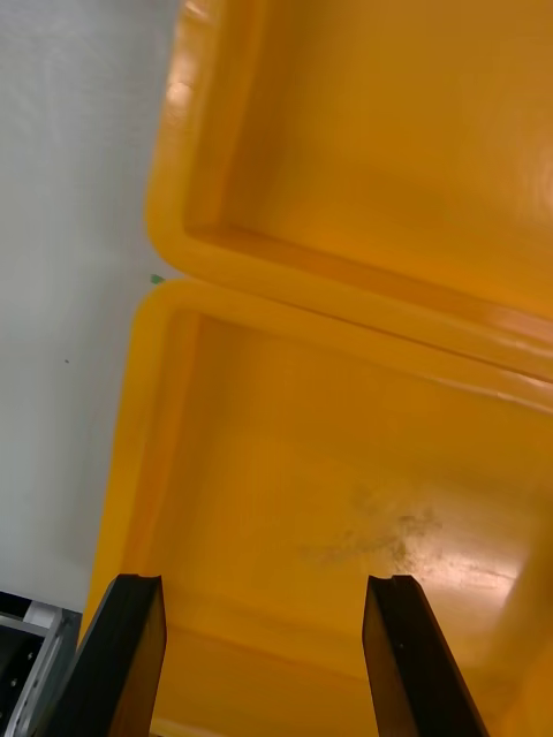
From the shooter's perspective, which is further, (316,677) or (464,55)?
(316,677)

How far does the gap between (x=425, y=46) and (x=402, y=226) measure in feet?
0.269

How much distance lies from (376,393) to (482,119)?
6.02 inches

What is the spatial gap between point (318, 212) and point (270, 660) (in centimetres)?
33.0

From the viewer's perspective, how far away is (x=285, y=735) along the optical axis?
12.14 inches

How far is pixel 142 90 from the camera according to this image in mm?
229

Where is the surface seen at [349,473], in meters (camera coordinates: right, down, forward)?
(0.054, 0.068, 0.294)

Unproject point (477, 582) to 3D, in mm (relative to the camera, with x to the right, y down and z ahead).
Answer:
(147, 150, 315)

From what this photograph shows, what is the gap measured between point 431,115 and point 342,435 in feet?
0.597

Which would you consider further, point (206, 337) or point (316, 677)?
point (316, 677)

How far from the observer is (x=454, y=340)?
19.5 centimetres

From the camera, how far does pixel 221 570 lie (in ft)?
1.083

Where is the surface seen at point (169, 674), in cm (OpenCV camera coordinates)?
(-6.9, 21.9, 32.2)

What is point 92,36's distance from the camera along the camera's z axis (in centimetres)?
22.2

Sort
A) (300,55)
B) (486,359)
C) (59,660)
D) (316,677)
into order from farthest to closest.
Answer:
1. (59,660)
2. (316,677)
3. (300,55)
4. (486,359)

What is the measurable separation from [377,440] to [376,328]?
0.111m

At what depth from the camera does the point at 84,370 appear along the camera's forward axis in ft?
0.936

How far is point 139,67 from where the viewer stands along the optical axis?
0.225m

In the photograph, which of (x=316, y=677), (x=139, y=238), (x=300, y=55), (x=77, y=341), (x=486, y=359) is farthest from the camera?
(x=316, y=677)

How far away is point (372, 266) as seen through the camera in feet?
0.817

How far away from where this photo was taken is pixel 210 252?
0.625 feet

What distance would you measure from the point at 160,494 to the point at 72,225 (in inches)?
7.10

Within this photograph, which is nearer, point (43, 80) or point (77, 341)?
point (43, 80)
